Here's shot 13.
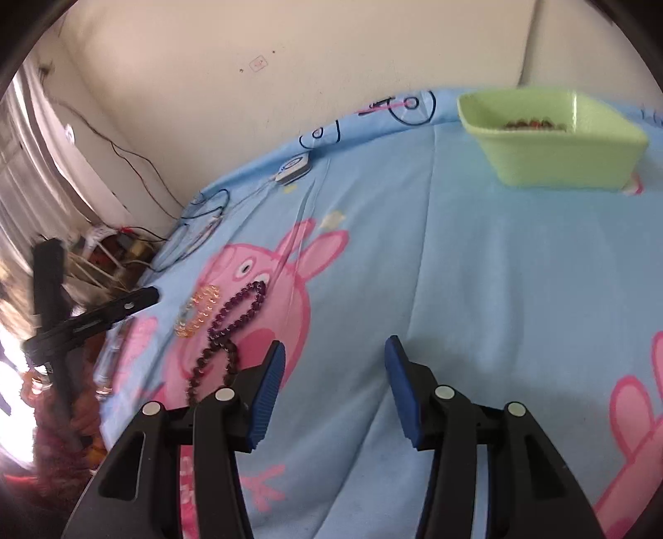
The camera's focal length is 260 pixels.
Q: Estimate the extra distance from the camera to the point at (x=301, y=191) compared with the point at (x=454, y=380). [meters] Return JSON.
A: {"estimate_m": 0.220}
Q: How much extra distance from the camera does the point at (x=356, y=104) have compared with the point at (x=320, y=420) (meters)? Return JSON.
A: {"estimate_m": 0.208}
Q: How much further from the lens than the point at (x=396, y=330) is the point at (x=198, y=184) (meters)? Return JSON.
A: {"estimate_m": 0.467}
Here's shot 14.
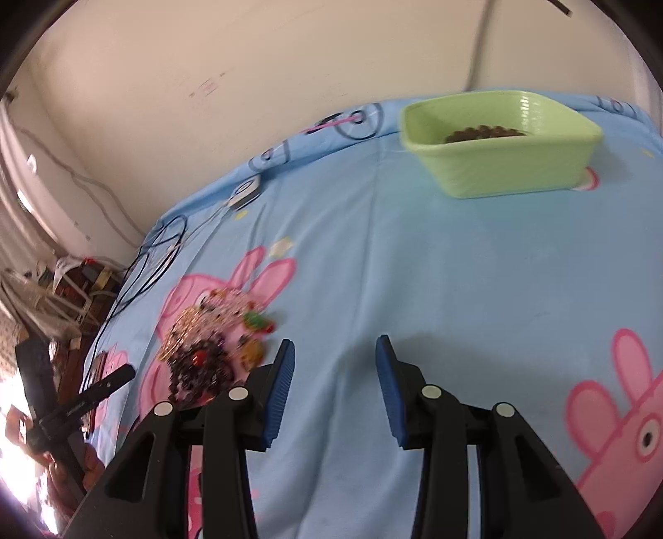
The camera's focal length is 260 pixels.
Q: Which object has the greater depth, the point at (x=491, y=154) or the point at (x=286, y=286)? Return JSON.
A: {"estimate": "point at (x=286, y=286)"}
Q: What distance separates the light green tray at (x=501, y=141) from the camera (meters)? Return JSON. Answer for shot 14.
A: {"estimate_m": 0.114}
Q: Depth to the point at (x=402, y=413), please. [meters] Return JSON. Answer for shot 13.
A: {"estimate_m": 0.084}
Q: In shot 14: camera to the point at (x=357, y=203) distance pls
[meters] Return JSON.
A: {"estimate_m": 0.226}
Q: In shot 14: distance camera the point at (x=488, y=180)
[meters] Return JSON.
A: {"estimate_m": 0.147}
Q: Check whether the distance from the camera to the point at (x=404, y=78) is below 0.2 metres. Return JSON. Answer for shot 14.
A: {"estimate": false}
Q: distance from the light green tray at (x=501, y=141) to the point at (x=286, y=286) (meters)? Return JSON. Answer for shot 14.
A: {"estimate_m": 0.186}
